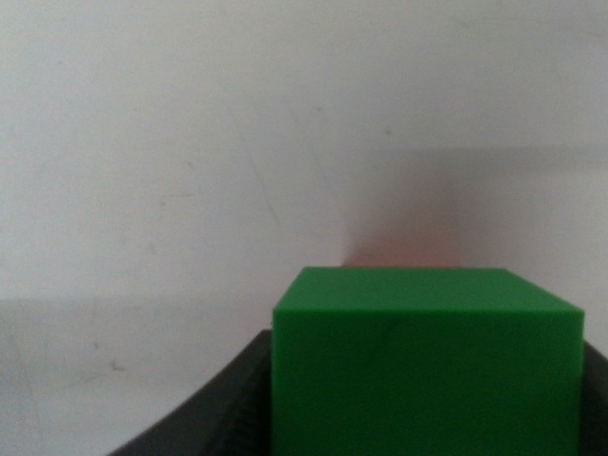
- fingertip-to-green cube at (426, 367) distance: 1.9 cm.
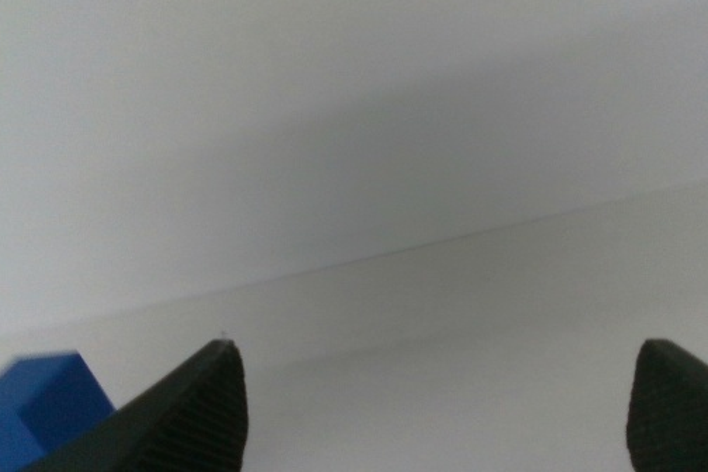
- fingertip-to-blue cube at (33, 409) distance: 31.3 cm.
